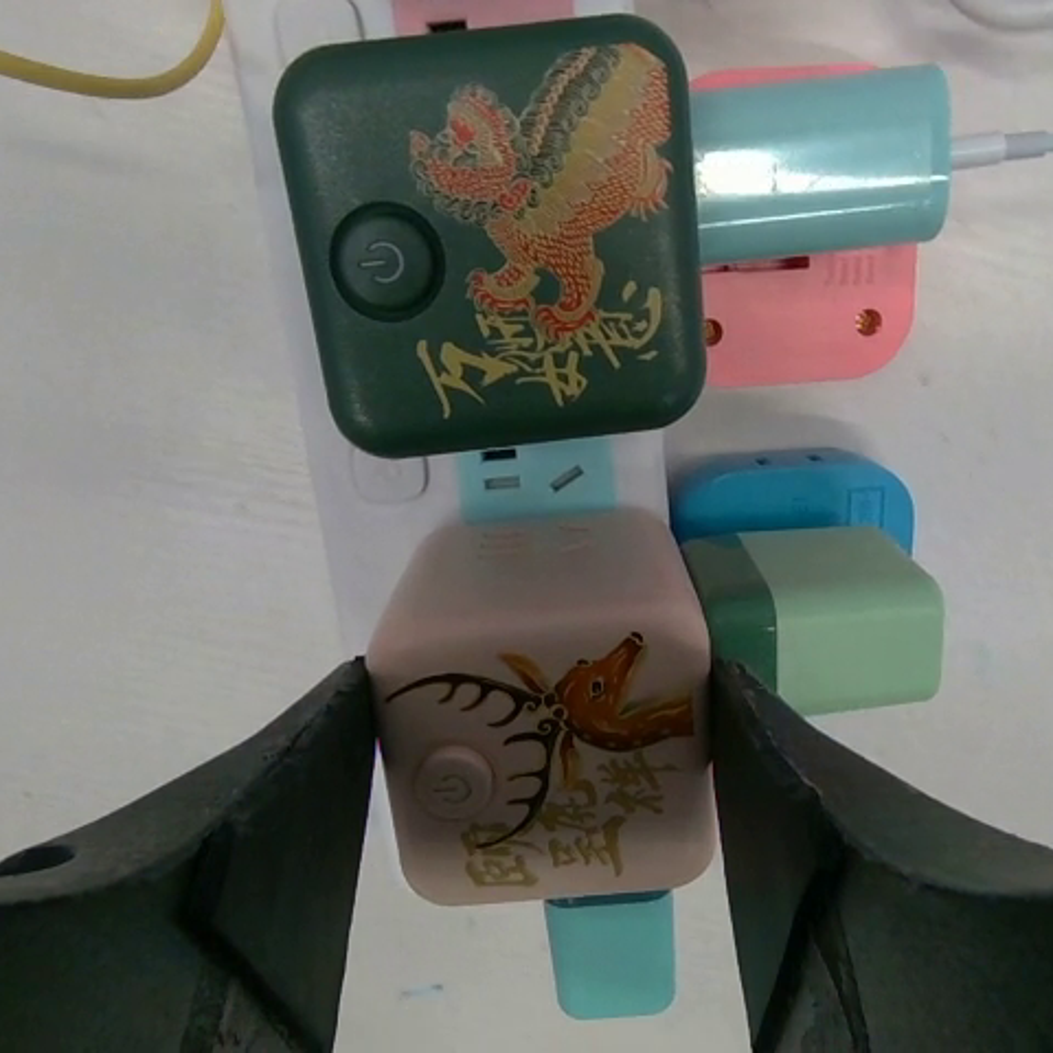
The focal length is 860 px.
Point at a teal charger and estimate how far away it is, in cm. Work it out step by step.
Location: (817, 163)
Opposite edges: (814, 78), (832, 248)
Apparent span = √((832 - 814)² + (248 - 78)²) = 171 px
Physical span ≈ 2.9 cm
Depth = focal length × physical span / apparent span = 860 × 2.9 / 171 = 14.6 cm
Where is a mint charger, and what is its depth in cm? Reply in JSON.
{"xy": [817, 617], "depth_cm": 15.6}
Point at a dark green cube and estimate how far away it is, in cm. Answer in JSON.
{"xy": [485, 218], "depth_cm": 11.8}
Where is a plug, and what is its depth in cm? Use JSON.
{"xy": [540, 716], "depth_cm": 13.0}
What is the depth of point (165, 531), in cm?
22.0
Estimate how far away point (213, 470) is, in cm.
21.5
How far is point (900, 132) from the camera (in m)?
0.148
